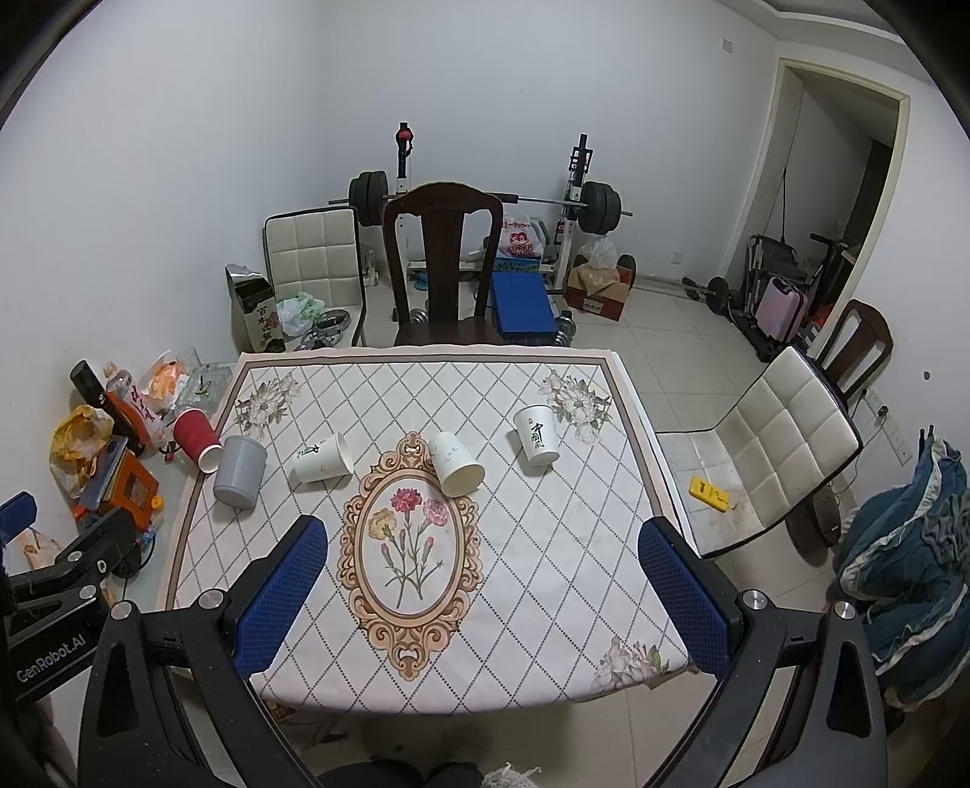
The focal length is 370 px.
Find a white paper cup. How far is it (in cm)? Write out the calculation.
Pixel: (459, 471)
Edges: (430, 442), (472, 490)
Size in pixels = √((472 − 430)² + (490 − 442)²) = 64 px
Physical size ≈ 10.3 cm
Depth = focal length × physical size / size in pixels = 370 × 10.3 / 64 = 59.5 cm
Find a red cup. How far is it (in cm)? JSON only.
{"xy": [193, 433], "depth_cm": 53.9}
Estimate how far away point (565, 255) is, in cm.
218.9
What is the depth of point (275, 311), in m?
1.12
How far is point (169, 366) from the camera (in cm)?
66.8
